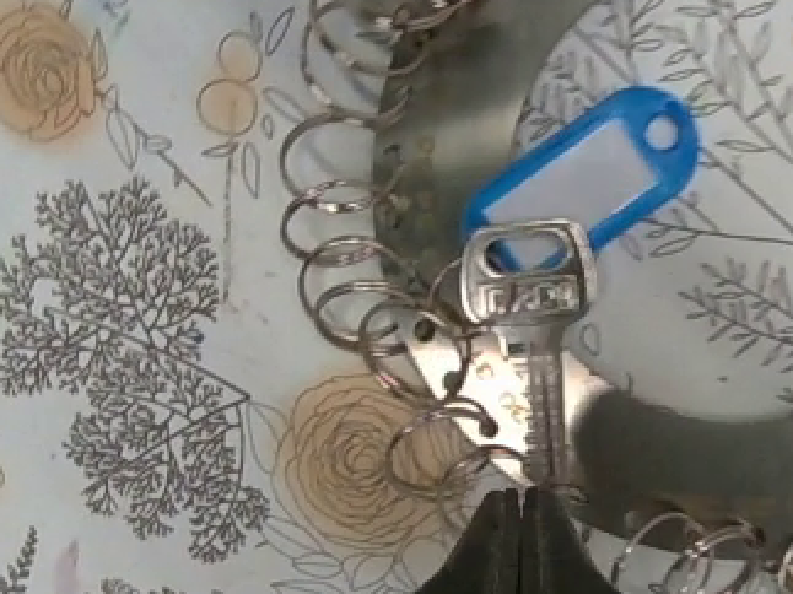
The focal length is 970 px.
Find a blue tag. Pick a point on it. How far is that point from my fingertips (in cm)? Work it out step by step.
Where the fingertips would meet: pixel (522, 510), depth ≈ 14.9 cm
Blue tag: pixel (580, 180), depth ≈ 18.4 cm
Forward = object depth − fingertip depth = 18.4 − 14.9 = 3.5 cm
Right of the fingertips ≈ 1.1 cm
Down from the fingertips ≈ -5.8 cm
Total distance = √(forward² + right² + down²) = √(3.5² + 1.1² + (-5.8)²) = 6.9 cm
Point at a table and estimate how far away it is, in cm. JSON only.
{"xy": [65, 276], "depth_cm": 20.6}
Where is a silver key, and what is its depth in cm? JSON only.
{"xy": [529, 315], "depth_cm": 18.6}
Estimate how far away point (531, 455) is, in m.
0.194
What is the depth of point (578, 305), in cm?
18.4
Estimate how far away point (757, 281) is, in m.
0.183
